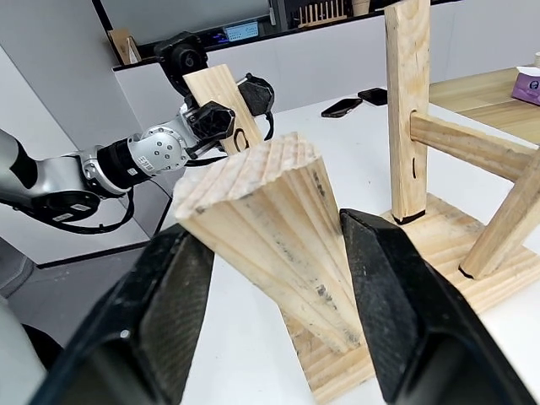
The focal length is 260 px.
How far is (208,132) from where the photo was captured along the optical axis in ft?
0.827

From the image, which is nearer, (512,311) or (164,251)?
(164,251)

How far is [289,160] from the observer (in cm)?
8.4

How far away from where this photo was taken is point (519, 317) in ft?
0.738

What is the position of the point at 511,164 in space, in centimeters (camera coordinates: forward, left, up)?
(18.6, -17.2, 3.3)

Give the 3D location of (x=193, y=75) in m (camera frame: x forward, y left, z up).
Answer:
(0.236, 0.075, 0.124)

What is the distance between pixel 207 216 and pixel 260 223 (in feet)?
0.057

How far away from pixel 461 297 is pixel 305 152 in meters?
0.058

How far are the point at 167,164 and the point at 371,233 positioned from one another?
1.030 ft

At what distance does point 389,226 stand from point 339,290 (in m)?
0.059

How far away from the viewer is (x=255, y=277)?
3.80 inches

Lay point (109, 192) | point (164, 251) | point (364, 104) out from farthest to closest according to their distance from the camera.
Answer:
point (364, 104)
point (109, 192)
point (164, 251)

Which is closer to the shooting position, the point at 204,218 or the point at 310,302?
the point at 204,218

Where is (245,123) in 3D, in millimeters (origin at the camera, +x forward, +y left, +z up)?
(265, 31, 90)

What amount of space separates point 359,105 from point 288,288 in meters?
0.845

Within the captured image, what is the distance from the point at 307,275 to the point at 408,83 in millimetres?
230

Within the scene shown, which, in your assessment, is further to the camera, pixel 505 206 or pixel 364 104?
pixel 364 104

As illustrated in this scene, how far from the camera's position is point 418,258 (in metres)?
0.062

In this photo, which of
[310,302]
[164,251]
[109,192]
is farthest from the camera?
[109,192]

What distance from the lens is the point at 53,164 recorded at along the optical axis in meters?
0.309

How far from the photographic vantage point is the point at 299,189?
0.273ft

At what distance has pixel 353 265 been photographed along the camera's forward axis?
0.283 ft

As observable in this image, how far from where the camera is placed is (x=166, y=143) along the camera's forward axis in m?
0.317
